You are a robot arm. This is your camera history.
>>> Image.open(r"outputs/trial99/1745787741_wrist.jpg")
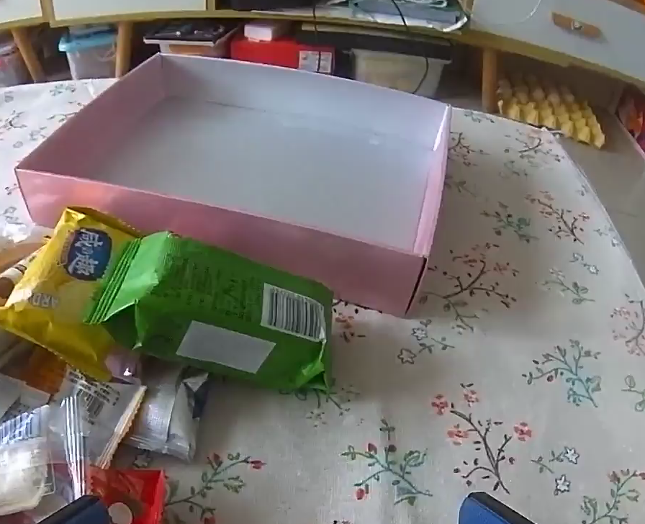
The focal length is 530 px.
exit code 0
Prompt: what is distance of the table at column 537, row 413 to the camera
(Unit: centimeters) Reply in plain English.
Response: The table at column 537, row 413 lies at roughly 24.6 cm from the camera.

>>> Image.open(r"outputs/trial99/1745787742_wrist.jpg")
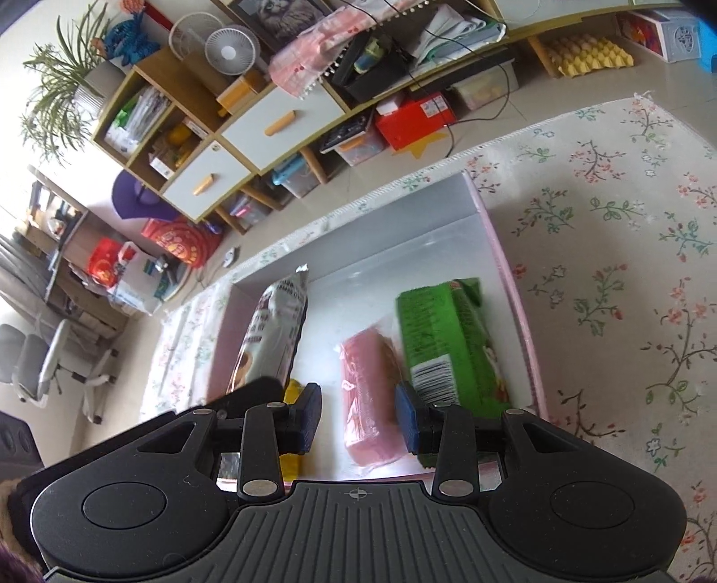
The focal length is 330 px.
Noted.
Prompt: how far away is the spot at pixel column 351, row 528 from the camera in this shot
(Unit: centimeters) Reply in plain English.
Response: Seen from the camera, the spot at pixel column 351, row 528 lies at a depth of 4.6 cm.

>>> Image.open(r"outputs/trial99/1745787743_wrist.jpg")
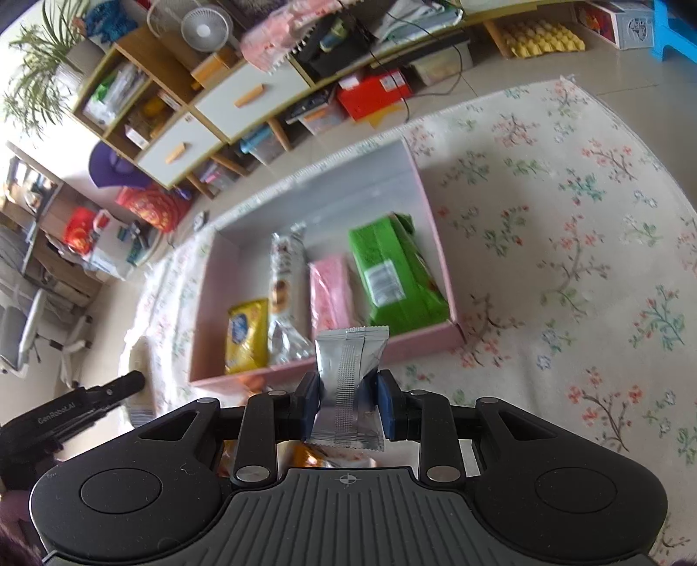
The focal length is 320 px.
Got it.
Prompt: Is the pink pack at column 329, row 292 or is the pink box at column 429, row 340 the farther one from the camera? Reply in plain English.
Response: Depth comparison of the pink pack at column 329, row 292 and the pink box at column 429, row 340: the farther is the pink pack.

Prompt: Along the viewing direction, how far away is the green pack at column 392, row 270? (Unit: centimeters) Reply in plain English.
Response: The picture puts the green pack at column 392, row 270 at a depth of 21.3 cm.

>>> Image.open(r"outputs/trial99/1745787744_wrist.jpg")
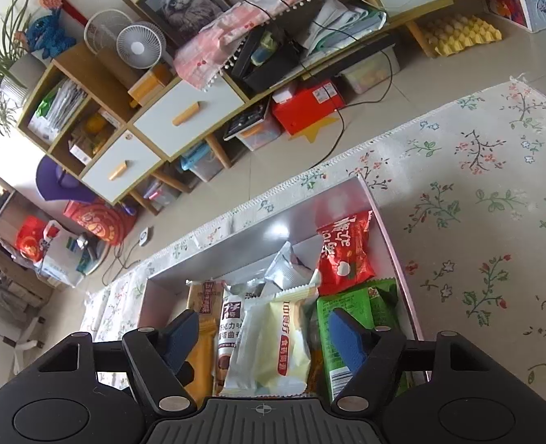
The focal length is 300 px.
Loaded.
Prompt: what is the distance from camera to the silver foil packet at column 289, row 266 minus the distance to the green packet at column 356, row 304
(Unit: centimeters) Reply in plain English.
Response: The depth gap between the green packet at column 356, row 304 and the farther silver foil packet at column 289, row 266 is 7.9 cm.

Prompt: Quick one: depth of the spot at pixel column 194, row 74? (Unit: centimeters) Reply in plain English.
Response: The spot at pixel column 194, row 74 appears at a camera distance of 82.4 cm.

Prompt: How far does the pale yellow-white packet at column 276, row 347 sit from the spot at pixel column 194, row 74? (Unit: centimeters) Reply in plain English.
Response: The pale yellow-white packet at column 276, row 347 lies at a distance from the spot at pixel column 194, row 74 of about 86.9 cm.

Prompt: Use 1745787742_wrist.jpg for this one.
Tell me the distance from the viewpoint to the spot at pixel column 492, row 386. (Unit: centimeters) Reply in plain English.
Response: The camera sees the spot at pixel column 492, row 386 at a depth of 14.1 cm.

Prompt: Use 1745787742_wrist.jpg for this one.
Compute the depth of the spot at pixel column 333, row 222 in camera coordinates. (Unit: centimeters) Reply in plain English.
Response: The spot at pixel column 333, row 222 has a depth from the camera of 34.3 cm.

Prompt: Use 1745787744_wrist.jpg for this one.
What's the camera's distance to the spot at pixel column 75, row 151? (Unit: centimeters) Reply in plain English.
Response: The spot at pixel column 75, row 151 is at a depth of 101.6 cm.

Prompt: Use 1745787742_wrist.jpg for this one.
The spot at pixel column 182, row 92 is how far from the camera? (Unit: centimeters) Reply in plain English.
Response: The distance between the camera and the spot at pixel column 182, row 92 comes out to 76.8 cm.

